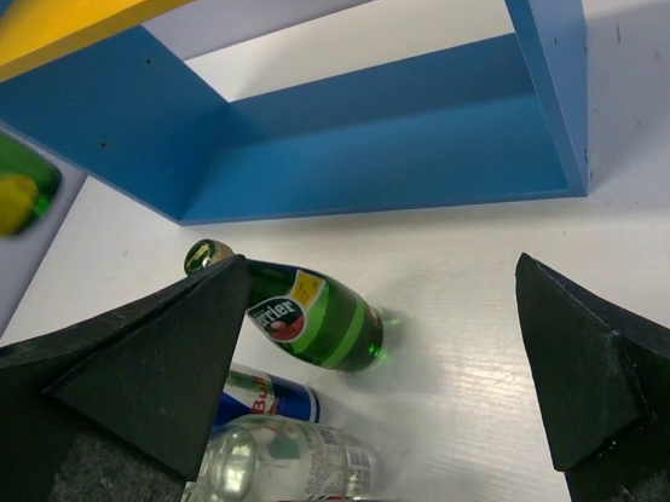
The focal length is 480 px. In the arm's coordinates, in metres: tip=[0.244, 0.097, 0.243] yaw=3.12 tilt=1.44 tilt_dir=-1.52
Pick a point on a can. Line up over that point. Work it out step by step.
Can: at (269, 394)
Spot straight below the gripper: (553, 396)
Gap right in the image ~ -0.192 m
Gap up in the image ~ 0.003 m
Image right, in the arm's axes = (cos(yaw), sin(yaw)) = (cos(3.12), sin(3.12)) = (-1.000, 0.022)
Image up, in the arm's axes = (-sin(yaw), cos(yaw)) = (-0.022, -1.000)
Move = gap right * image right + gap up * image up = -0.192 * (-1.000, 0.022) + 0.003 * (-0.022, -1.000) = (0.192, -0.007) m
Target = tip + move = (0.244, 0.097) + (0.192, -0.007) = (0.436, 0.090) m
Length of the move = sqrt(0.192**2 + (-0.007)**2) = 0.192 m
Already lined up (within 0.02 m)? 0.192 >= 0.02, so no
